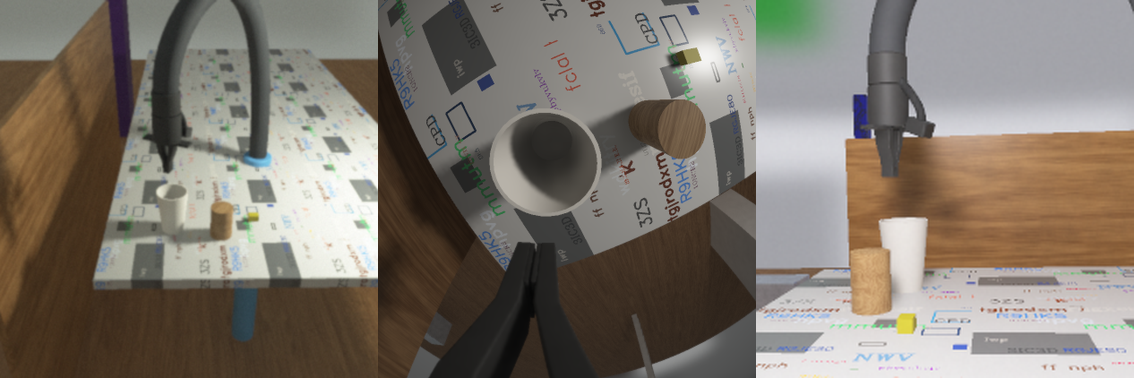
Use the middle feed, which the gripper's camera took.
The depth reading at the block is 18 cm.
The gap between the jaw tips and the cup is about 17 cm.
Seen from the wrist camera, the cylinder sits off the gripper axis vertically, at 5 cm up.
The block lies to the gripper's right.
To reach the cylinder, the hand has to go right.
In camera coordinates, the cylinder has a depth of 15 cm.
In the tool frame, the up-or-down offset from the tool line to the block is 14 cm up.
